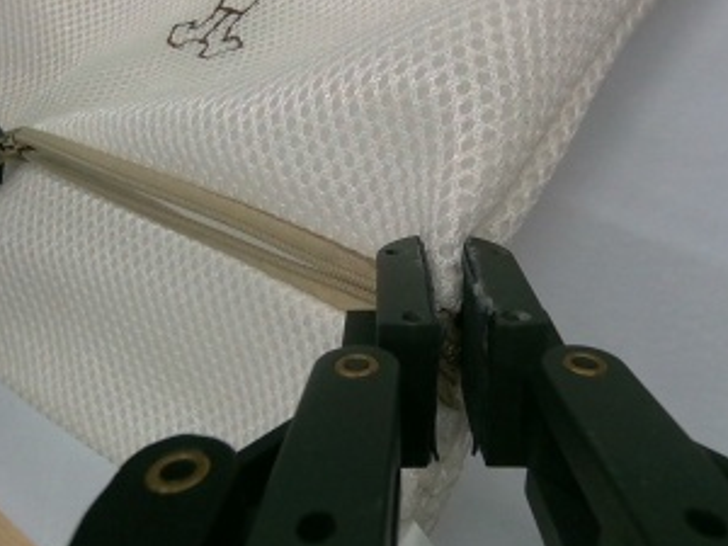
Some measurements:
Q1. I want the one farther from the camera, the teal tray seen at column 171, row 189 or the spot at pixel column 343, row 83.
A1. no teal tray in view

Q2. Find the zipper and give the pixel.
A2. column 200, row 212

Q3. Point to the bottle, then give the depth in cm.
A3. not in this picture

